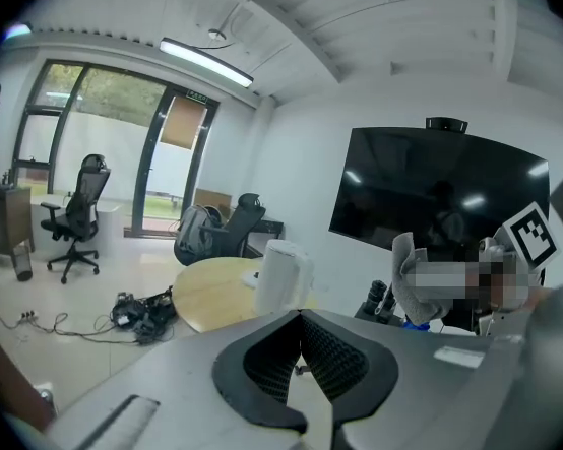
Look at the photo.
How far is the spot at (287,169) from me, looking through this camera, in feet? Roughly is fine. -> 6 feet.
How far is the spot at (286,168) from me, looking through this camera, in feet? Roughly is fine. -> 6 feet.
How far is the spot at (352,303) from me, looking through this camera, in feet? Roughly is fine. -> 4 feet.
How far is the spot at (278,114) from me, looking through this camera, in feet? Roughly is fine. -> 7 feet.
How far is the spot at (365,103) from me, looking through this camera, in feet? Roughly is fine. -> 4 feet.
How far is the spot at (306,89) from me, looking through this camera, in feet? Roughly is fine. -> 6 feet.
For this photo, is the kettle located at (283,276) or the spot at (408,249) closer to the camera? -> The spot at (408,249).
